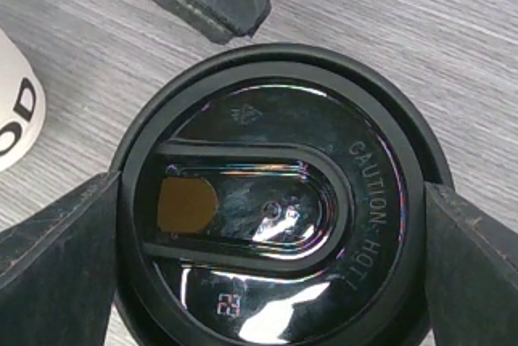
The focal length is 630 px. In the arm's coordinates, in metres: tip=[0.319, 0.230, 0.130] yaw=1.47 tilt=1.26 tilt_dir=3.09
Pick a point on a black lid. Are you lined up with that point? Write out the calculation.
Black lid: at (275, 168)
Spot straight below the gripper: (268, 202)
Error right in the picture ≈ 0.003 m
Error up in the picture ≈ 0.005 m
Picture right, in the arm's axes = (cos(yaw), sin(yaw)) = (cos(1.47), sin(1.47)) = (0.101, 0.995)
Picture up, in the arm's axes = (-sin(yaw), cos(yaw)) = (-0.995, 0.101)
Move = error right × picture right + error up × picture up = 0.003 × (0.101, 0.995) + 0.005 × (-0.995, 0.101) = (-0.005, 0.003) m
New position = tip + move = (0.319, 0.230) + (-0.005, 0.003) = (0.314, 0.233) m
Length of the move = √((-0.005)² + 0.003²) = 0.006 m
Lined up (within 0.02 m)? 0.006 < 0.02, so yes
